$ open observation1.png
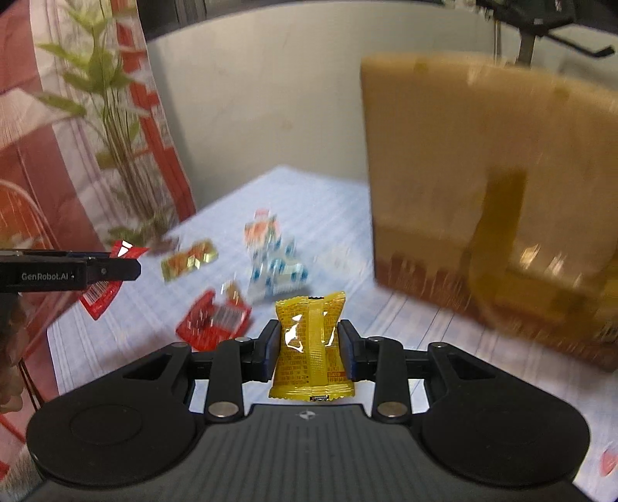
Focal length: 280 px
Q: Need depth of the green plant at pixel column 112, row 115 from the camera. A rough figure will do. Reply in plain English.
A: About 0.60 meters.
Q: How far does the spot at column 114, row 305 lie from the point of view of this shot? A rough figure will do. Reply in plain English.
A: Close to 0.35 meters.
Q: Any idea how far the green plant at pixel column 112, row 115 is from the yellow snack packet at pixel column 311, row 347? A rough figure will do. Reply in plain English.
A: About 0.83 meters apart.
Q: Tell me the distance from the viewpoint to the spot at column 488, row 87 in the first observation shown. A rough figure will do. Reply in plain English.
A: It's 0.13 meters away.
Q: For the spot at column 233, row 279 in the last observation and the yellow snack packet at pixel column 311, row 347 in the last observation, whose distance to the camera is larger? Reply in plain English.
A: The farther one is the spot at column 233, row 279 in the last observation.
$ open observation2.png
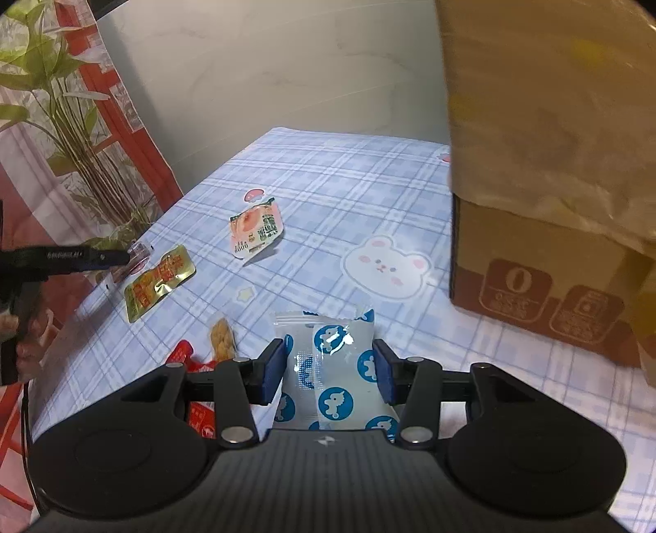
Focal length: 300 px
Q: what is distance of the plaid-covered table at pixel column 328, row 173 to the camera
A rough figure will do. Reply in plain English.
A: That's 0.33 meters.
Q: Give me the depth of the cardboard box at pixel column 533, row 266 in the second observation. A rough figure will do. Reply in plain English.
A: It's 0.12 meters away.
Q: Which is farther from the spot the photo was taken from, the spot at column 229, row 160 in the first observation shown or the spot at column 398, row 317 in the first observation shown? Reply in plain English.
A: The spot at column 229, row 160 in the first observation shown is deeper.
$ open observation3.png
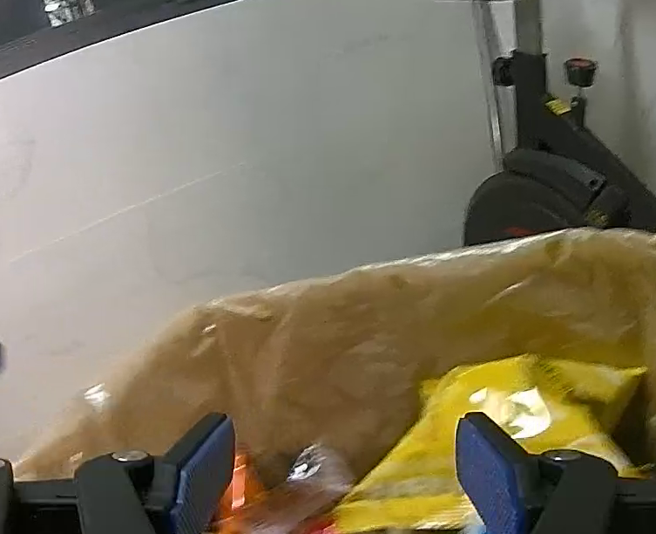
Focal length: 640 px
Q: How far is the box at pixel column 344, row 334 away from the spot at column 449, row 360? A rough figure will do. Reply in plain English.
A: Just about 0.06 meters.
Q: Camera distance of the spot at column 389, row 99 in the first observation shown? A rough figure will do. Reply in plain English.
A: Close to 0.18 meters.
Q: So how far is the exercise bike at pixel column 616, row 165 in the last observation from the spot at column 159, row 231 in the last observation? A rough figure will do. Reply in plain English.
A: Estimated: 0.82 meters.
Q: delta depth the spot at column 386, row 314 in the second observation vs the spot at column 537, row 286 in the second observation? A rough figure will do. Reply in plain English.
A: 0.07 meters behind.
